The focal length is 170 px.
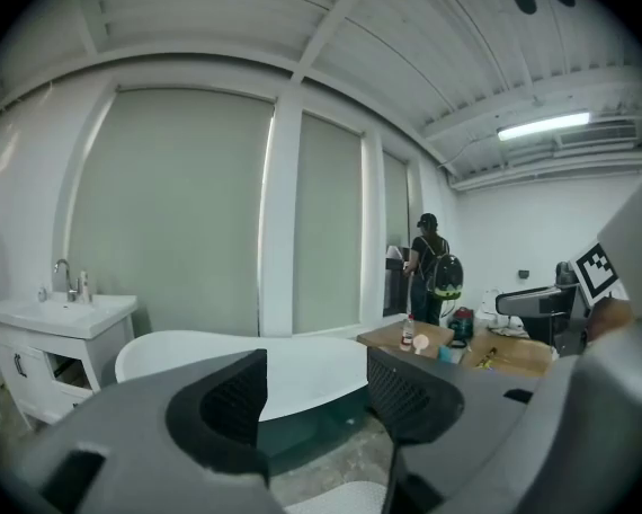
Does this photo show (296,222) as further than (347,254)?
No

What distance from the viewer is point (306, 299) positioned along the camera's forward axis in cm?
139.5

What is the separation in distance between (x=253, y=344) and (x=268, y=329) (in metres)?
0.16

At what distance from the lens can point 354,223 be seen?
65.39 inches

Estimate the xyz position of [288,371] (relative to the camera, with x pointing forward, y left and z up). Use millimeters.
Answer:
(950, 207, -740)

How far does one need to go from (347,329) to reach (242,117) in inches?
83.43

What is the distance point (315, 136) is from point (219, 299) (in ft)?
5.43

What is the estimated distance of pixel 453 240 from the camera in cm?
243.6

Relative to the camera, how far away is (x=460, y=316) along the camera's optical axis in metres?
2.15

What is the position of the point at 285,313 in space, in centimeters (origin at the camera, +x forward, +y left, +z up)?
(115.1, 25.3, -40.5)

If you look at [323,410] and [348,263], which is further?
[348,263]

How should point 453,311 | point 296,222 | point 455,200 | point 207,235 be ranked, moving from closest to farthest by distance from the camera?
point 207,235
point 296,222
point 453,311
point 455,200

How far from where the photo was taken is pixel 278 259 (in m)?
1.15

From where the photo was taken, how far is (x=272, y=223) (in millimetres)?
1143

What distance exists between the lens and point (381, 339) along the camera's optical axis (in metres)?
1.05

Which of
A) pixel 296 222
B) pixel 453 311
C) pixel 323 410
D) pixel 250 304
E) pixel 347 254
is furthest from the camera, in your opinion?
pixel 453 311

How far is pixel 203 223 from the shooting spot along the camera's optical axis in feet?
3.33

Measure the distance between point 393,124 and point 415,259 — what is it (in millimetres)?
1631

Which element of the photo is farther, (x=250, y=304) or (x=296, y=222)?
(x=296, y=222)

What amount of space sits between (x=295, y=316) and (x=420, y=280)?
1.26 m

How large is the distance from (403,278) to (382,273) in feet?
2.77

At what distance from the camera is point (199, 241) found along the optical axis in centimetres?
100.5

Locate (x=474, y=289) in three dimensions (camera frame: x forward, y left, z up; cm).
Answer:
(237.6, -272.5, -52.6)
